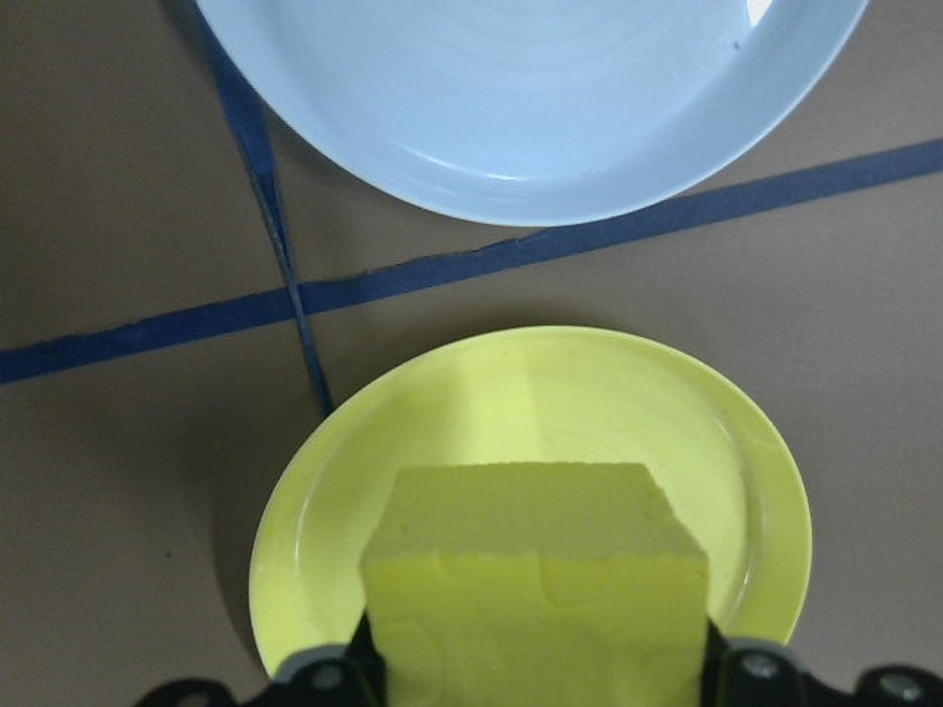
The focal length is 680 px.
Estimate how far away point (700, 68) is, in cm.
22.9
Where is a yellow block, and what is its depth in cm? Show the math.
Position in the image: (528, 585)
Opposite edges: (364, 584), (706, 584)
Apparent size = 706 - 364 = 342 px
Actual size: about 5.8 cm
Depth = focal length * actual size / apparent size = 680 * 5.8 / 342 = 11.5 cm
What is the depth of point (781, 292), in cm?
26.7
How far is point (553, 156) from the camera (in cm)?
23.3
